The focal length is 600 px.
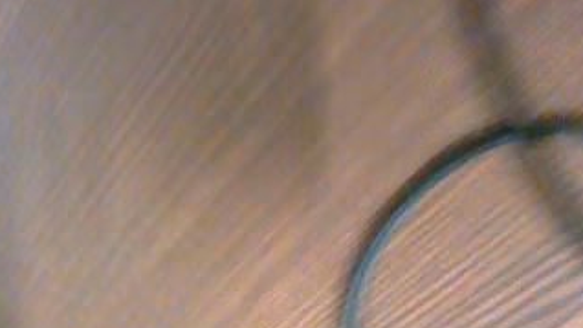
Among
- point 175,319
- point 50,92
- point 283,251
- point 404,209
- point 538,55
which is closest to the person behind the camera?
point 538,55

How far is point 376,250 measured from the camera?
23.8cm

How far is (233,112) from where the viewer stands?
0.261m

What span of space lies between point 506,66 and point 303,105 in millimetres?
80

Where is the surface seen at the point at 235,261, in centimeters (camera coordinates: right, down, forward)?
(-2.5, 4.4, 26.7)

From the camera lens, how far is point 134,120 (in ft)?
0.931

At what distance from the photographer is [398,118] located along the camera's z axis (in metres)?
0.231

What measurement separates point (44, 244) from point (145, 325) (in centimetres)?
7.4

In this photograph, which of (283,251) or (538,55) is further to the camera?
(283,251)

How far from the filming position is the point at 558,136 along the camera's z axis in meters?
0.207

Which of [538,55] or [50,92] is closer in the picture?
[538,55]

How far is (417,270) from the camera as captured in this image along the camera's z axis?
23.2 centimetres

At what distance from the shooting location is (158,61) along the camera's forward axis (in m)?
0.275

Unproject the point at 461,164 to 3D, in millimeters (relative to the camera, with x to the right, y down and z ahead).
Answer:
(63, 0, 222)

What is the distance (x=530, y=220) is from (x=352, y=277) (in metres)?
0.073

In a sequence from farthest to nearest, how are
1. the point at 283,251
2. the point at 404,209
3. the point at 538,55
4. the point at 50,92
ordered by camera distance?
the point at 50,92
the point at 283,251
the point at 404,209
the point at 538,55

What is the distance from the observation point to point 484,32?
0.706 ft

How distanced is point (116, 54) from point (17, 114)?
73mm

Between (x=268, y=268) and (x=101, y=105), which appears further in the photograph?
(x=101, y=105)

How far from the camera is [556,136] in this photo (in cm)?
20.8

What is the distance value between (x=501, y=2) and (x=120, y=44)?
16.9 centimetres

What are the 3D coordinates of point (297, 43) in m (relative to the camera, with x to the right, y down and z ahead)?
(0.003, -0.049, 0.246)

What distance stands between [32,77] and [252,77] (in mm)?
128
